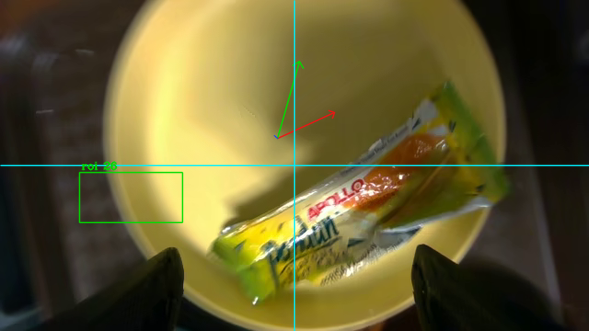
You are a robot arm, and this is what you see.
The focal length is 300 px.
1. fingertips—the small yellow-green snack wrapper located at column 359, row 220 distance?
I estimate 5.9 cm.
